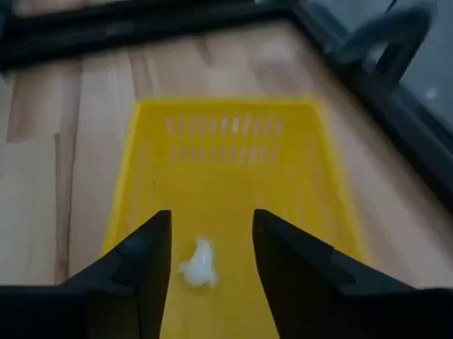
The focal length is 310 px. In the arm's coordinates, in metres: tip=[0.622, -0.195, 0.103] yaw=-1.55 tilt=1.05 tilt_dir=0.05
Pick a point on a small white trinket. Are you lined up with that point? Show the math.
Small white trinket: at (200, 265)
Where the gripper would land if lowered vertically: (208, 297)
Offset right in the picture ≈ -0.004 m
Offset up in the picture ≈ 0.018 m
Picture right, in the arm's axes = (cos(yaw), sin(yaw)) = (cos(-1.55), sin(-1.55)) = (0.021, -1.000)
Picture up, in the arm's axes = (-sin(yaw), cos(yaw)) = (1.000, 0.021)
Move = offset right * picture right + offset up * picture up = -0.004 * (0.021, -1.000) + 0.018 * (1.000, 0.021) = (0.018, 0.004) m
New position = tip + move = (0.622, -0.195) + (0.018, 0.004) = (0.640, -0.191) m
Distance to move = sqrt(0.018^2 + 0.004^2) = 0.018 m
Lined up (within 0.02 m)? 0.018 < 0.02, so yes
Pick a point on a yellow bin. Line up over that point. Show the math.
Yellow bin: at (231, 160)
Where the gripper would land if lowered vertically: (208, 297)
Offset right in the picture ≈ 0.020 m
Offset up in the picture ≈ 0.088 m
Picture right, in the arm's axes = (cos(yaw), sin(yaw)) = (cos(-1.55), sin(-1.55)) = (0.021, -1.000)
Picture up, in the arm's axes = (-sin(yaw), cos(yaw)) = (1.000, 0.021)
Move = offset right * picture right + offset up * picture up = 0.020 * (0.021, -1.000) + 0.088 * (1.000, 0.021) = (0.088, -0.018) m
New position = tip + move = (0.622, -0.195) + (0.088, -0.018) = (0.710, -0.213) m
Distance to move = sqrt(0.088^2 + (-0.018)^2) = 0.090 m
Lined up before moving (within 0.02 m)? 0.090 >= 0.02, so no
